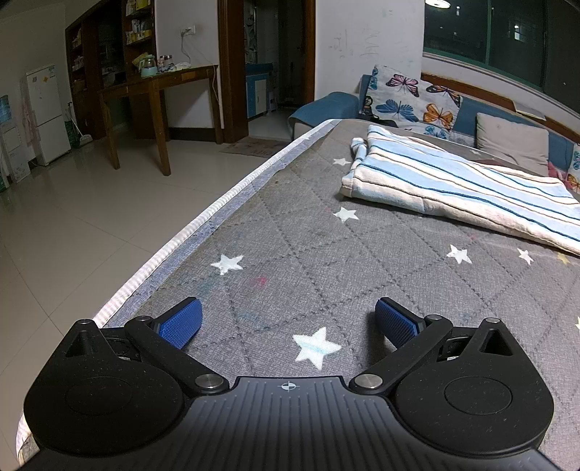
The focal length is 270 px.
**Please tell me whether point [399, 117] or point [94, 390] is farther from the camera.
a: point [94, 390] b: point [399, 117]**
b: point [399, 117]

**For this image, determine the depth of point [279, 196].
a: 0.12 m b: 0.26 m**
b: 0.26 m

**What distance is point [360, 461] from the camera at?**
0.04 m

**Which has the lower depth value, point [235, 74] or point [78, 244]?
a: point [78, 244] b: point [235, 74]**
a: point [78, 244]

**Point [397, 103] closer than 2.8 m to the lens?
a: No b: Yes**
b: Yes

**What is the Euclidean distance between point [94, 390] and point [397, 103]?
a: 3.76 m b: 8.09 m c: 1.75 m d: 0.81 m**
c: 1.75 m

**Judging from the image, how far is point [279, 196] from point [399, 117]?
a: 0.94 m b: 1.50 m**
b: 1.50 m

